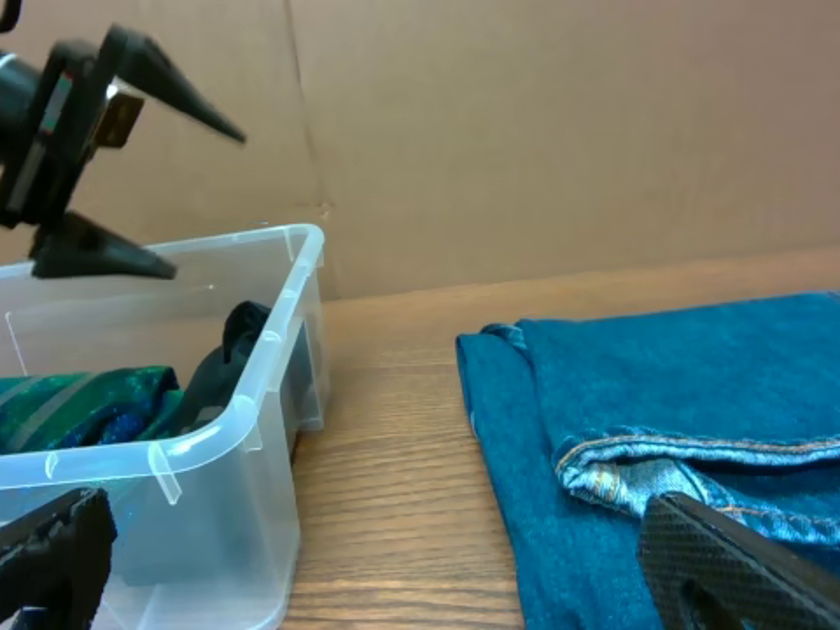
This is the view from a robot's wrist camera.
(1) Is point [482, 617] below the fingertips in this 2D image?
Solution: Yes.
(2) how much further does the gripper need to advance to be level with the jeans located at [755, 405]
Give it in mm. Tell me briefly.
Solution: About 193mm, forward only.
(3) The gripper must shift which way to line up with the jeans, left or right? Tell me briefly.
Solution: Easy: right.
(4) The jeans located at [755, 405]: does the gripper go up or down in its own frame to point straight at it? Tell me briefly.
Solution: It's down.
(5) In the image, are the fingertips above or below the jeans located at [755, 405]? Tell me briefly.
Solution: In the image, the fingertips are below the jeans located at [755, 405].
